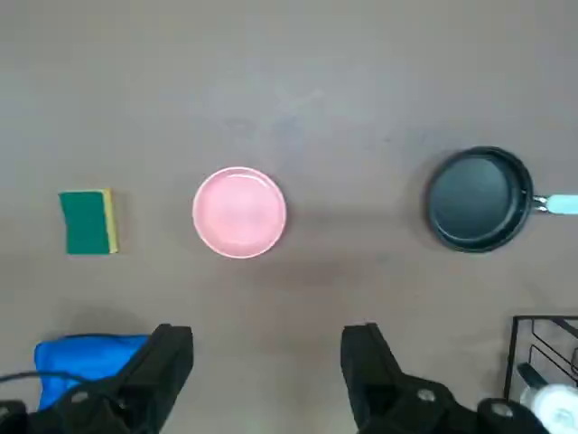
Input: what depth is the round pale pink bowl located at (239, 212) at
In cm, please.
Output: 54.5 centimetres
Input: Guess how far the spot at pixel (367, 48) is from the lens. In cm, please.
Output: 51.3 centimetres
Input: Is the spot at pixel (491, 232) at less than 100 centimetres from the camera?
Output: Yes
Input: Can you tell how far the spot at pixel (501, 83) is from the camera? In cm, please.
Output: 52.2 centimetres
Input: Is the spot at pixel (436, 99) nearer than 100 centimetres to the camera or not?
Output: Yes
Input: Let me check the distance from the spot at pixel (244, 335) to the round pale pink bowl located at (239, 212). In cm, please.
Output: 21.8 centimetres
Input: the depth at the spot at pixel (177, 189)? In cm, please.
Output: 55.5 centimetres
Input: What's the distance to the spot at pixel (244, 335) from the camera position? In cm, please.
Output: 60.2 centimetres
